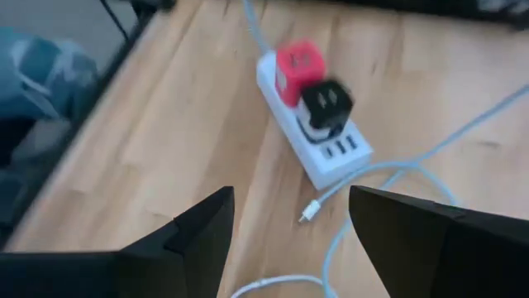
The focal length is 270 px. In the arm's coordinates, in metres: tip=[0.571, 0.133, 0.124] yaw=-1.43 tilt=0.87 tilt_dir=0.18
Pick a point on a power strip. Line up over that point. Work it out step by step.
Power strip: pixel (332, 165)
Spot straight below the gripper: (285, 247)
Offset right in the image ~ 0.038 m
Offset up in the image ~ 0.055 m
Image right, in the arm's axes = (cos(yaw), sin(yaw)) = (cos(-1.43), sin(-1.43)) = (0.140, -0.990)
Image up, in the arm's axes = (-sin(yaw), cos(yaw)) = (0.990, 0.140)
Move = offset right * image right + offset up * image up = 0.038 * (0.140, -0.990) + 0.055 * (0.990, 0.140) = (0.060, -0.030) m
Goal = tip + move = (0.571, 0.133) + (0.060, -0.030) = (0.631, 0.103) m
Length of the move = sqrt(0.060**2 + (-0.030)**2) = 0.067 m
Already lined up (within 0.02 m)? 0.067 >= 0.02, so no
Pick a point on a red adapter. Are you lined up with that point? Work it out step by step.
Red adapter: pixel (298, 61)
Spot straight below the gripper: (285, 247)
Offset right in the image ~ 0.013 m
Offset up in the image ~ 0.122 m
Image right, in the arm's axes = (cos(yaw), sin(yaw)) = (cos(-1.43), sin(-1.43)) = (0.140, -0.990)
Image up, in the arm's axes = (-sin(yaw), cos(yaw)) = (0.990, 0.140)
Move = offset right * image right + offset up * image up = 0.013 * (0.140, -0.990) + 0.122 * (0.990, 0.140) = (0.123, 0.004) m
Goal = tip + move = (0.571, 0.133) + (0.123, 0.004) = (0.694, 0.137) m
Length of the move = sqrt(0.123**2 + 0.004**2) = 0.123 m
Lined up (within 0.02 m)? 0.123 >= 0.02, so no
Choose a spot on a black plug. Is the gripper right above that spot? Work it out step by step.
Black plug: pixel (326, 103)
Spot straight below the gripper: (285, 247)
Offset right in the image ~ 0.030 m
Offset up in the image ~ 0.084 m
Image right, in the arm's axes = (cos(yaw), sin(yaw)) = (cos(-1.43), sin(-1.43)) = (0.140, -0.990)
Image up, in the arm's axes = (-sin(yaw), cos(yaw)) = (0.990, 0.140)
Move = offset right * image right + offset up * image up = 0.030 * (0.140, -0.990) + 0.084 * (0.990, 0.140) = (0.087, -0.018) m
Goal = tip + move = (0.571, 0.133) + (0.087, -0.018) = (0.658, 0.115) m
Length of the move = sqrt(0.087**2 + (-0.018)**2) = 0.089 m
Lined up (within 0.02 m)? 0.089 >= 0.02, so no
